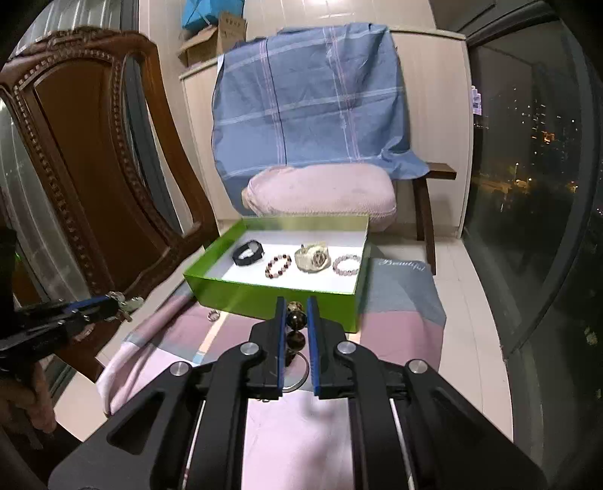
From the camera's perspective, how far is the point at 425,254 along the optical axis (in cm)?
105.1

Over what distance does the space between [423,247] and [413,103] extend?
2.402 ft

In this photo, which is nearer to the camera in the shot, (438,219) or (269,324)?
(269,324)

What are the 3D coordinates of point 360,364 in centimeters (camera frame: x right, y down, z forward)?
(2.1, 4.0, 6.8)

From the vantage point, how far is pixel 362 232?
1.390ft

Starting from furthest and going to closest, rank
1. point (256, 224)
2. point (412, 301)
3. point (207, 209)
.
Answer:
point (256, 224)
point (207, 209)
point (412, 301)

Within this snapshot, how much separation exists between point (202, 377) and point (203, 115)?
146.4 centimetres

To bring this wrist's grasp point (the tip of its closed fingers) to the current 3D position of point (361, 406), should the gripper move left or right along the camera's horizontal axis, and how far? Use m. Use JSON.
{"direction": "right", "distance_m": 0.017}

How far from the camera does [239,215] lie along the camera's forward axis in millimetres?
1486

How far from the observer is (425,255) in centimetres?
104.6

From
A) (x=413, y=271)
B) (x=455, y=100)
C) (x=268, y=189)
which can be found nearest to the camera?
(x=413, y=271)

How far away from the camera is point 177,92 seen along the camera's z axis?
1.041m

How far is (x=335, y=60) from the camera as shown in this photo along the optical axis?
2.592 feet

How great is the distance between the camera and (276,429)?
18.9 centimetres

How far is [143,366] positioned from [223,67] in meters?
1.315

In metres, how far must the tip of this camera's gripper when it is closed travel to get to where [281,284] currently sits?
0.276

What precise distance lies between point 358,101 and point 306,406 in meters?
1.088

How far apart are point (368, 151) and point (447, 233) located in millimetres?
653

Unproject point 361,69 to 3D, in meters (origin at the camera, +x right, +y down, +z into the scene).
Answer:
(0.279, -0.773, 0.778)

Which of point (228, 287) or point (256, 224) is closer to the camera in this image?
point (228, 287)

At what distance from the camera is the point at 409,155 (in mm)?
877

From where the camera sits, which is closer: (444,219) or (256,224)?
(256,224)

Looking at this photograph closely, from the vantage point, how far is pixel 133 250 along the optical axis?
0.309 metres

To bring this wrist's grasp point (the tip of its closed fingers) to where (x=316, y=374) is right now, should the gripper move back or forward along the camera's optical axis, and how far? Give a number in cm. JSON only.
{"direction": "back", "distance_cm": 5.9}

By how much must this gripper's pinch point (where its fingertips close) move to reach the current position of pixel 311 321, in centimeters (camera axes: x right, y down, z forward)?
(0.5, -0.2, -2.9)

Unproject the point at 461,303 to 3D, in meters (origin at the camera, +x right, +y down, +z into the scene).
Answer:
(0.669, 0.239, 0.757)

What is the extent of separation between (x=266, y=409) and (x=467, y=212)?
130.1 centimetres
